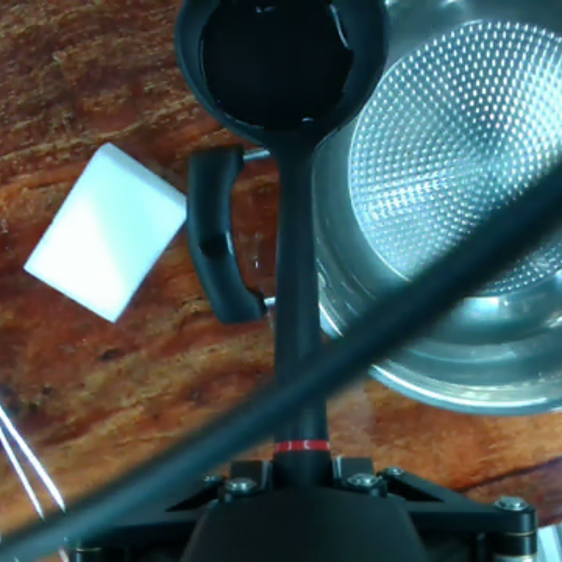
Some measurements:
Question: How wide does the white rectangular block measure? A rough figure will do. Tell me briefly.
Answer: The true width of the white rectangular block is 67mm.

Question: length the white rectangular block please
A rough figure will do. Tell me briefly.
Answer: The longest side of the white rectangular block is approximately 104mm.

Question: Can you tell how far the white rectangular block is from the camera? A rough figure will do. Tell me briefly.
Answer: The white rectangular block sits 470mm from the camera.

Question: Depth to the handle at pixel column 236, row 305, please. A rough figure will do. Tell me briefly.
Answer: The z-distance from the camera to the handle at pixel column 236, row 305 is 414mm.

